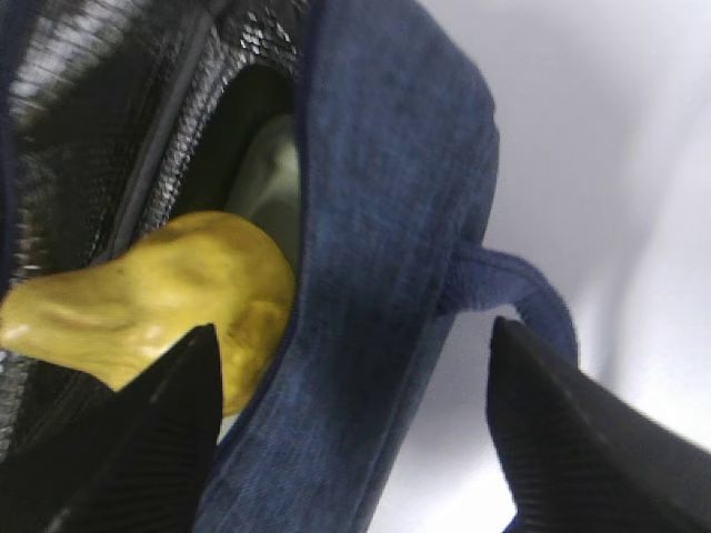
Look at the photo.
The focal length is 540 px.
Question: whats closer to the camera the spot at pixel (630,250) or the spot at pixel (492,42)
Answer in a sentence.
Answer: The spot at pixel (630,250) is the nearer one.

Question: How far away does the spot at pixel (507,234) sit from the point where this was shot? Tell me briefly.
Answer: 10.5 in from the camera.

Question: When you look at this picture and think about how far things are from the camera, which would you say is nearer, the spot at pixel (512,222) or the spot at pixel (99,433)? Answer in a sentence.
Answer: The spot at pixel (99,433) is closer.

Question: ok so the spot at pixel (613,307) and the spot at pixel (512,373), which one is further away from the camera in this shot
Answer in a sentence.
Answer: It's the spot at pixel (613,307).

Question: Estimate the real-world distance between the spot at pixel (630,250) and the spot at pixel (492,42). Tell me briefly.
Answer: Approximately 5.0 in.

